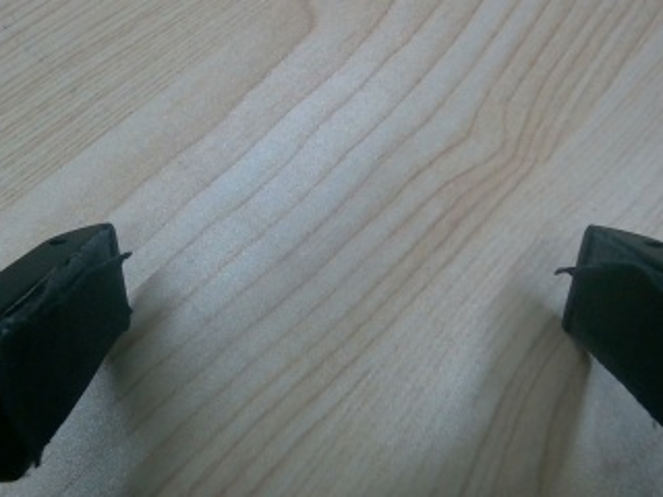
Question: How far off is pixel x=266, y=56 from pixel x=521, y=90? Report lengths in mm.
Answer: Looks like 81 millimetres.

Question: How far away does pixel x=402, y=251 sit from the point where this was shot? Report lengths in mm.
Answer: I'd estimate 122 millimetres.

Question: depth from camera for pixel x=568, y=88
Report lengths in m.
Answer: 0.146 metres from the camera.

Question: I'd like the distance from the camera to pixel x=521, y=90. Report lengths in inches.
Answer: 5.7 inches from the camera.

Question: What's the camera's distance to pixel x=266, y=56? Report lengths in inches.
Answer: Somewhere near 5.6 inches.

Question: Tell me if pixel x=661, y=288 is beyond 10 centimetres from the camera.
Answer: Nope.

